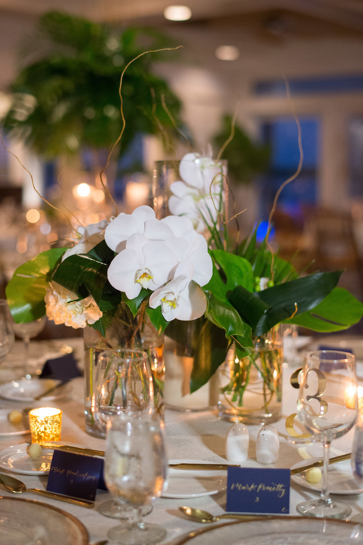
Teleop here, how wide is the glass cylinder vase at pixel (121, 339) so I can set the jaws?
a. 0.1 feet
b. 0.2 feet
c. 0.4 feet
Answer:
c
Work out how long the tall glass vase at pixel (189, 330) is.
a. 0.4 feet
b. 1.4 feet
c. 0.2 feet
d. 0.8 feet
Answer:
b
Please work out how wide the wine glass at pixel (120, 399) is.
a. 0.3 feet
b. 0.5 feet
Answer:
a
